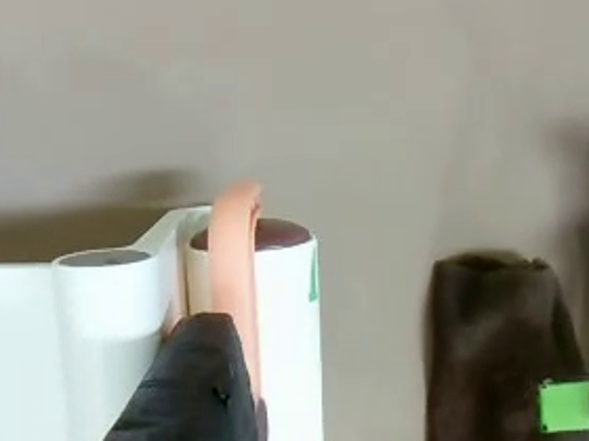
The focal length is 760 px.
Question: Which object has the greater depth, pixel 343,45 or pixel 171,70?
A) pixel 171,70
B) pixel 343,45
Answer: B) pixel 343,45

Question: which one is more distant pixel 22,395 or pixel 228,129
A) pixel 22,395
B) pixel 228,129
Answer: B) pixel 228,129

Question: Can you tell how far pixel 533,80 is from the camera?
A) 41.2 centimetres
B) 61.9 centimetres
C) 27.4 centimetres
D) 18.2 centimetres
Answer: A) 41.2 centimetres

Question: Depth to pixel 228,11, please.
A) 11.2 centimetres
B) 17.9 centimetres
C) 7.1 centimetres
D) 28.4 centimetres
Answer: D) 28.4 centimetres

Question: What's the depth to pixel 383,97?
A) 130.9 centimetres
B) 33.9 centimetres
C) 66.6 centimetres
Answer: B) 33.9 centimetres

